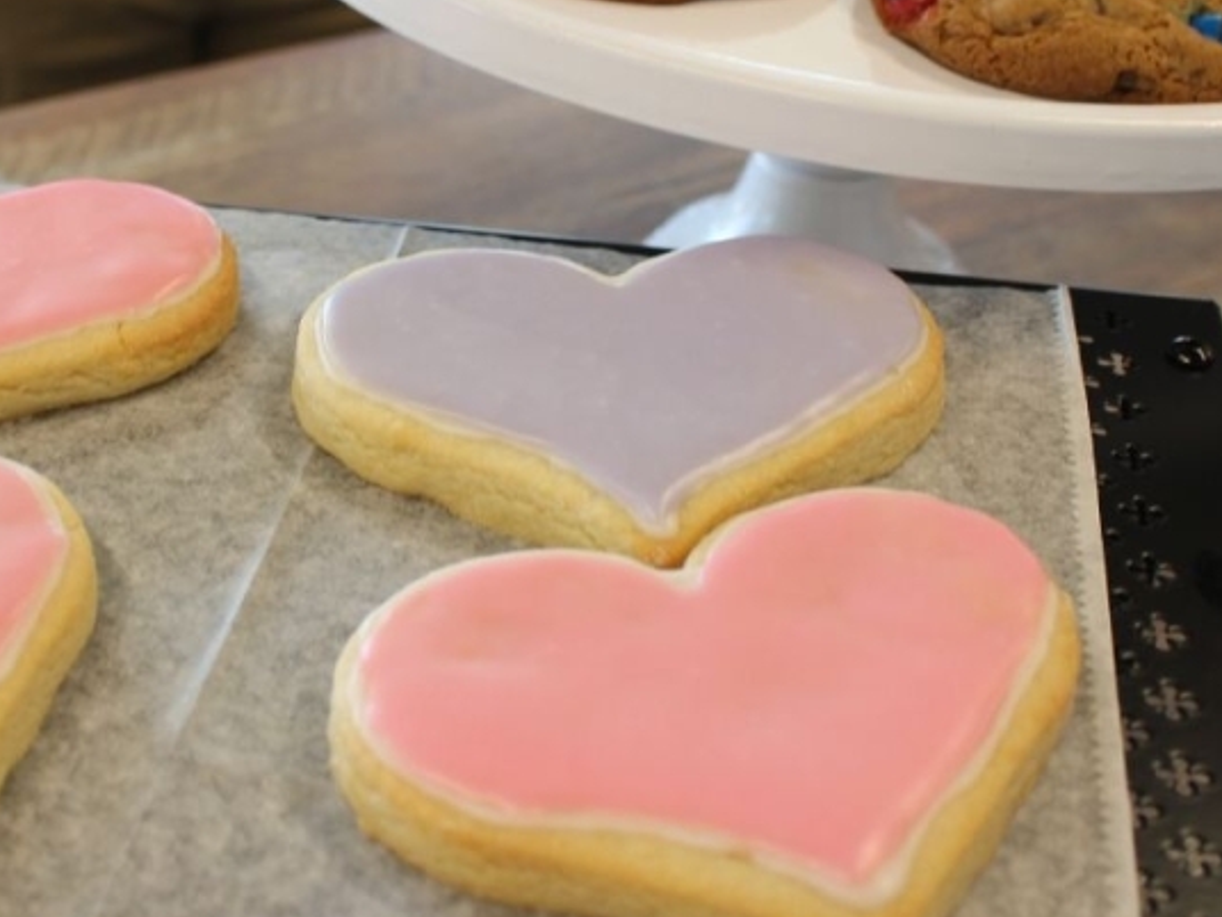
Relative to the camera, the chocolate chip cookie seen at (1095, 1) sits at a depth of 493 millimetres.
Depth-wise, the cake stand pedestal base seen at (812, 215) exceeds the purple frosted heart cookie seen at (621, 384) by 109 millimetres.
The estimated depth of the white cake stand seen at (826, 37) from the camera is 510 millimetres.
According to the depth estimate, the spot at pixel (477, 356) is 449 millimetres from the camera.
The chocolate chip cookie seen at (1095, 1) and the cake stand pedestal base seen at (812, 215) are 86 millimetres apart.
